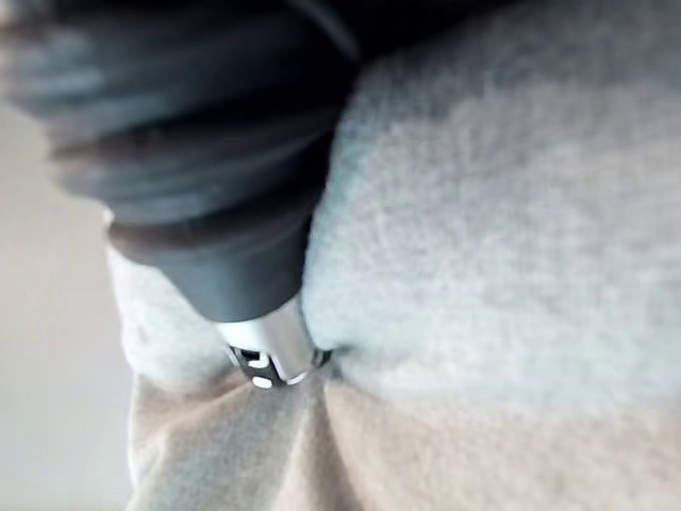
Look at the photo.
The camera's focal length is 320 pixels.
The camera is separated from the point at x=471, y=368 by six centimetres.
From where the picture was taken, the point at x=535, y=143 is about five centimetres away.
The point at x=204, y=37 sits four centimetres from the camera.
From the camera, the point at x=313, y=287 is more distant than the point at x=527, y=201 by three centimetres.
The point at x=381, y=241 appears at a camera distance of six centimetres.
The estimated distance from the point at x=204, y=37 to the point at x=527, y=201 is five centimetres.
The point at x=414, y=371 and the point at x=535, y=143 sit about five centimetres from each other.
